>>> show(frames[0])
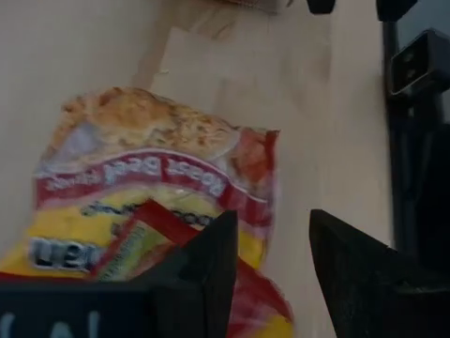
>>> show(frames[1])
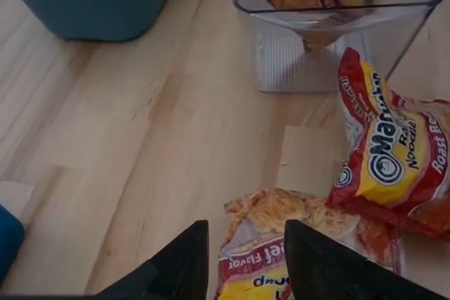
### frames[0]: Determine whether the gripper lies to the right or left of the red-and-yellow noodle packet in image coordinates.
right

